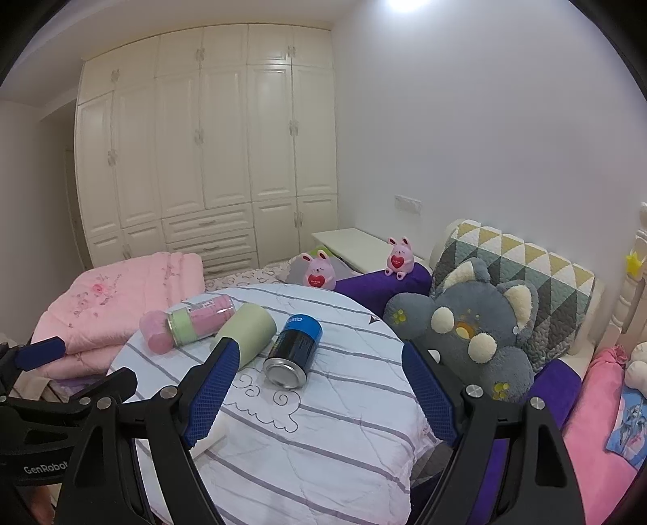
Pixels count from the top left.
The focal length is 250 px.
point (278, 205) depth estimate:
206 cm.
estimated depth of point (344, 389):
33 cm.
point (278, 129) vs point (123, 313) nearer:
Point (123, 313).
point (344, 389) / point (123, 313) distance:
96 cm.
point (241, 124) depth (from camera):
166 cm.
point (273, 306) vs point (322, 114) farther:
Point (322, 114).
